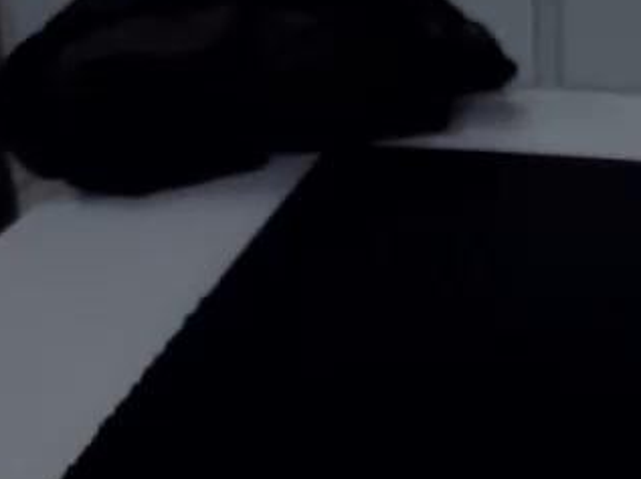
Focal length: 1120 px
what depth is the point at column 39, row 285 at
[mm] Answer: 729 mm
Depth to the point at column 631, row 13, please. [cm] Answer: 337.5 cm
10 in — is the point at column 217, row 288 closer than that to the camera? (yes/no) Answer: No
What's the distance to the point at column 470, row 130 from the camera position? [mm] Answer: 994 mm
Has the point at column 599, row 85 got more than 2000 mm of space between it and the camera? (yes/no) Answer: Yes
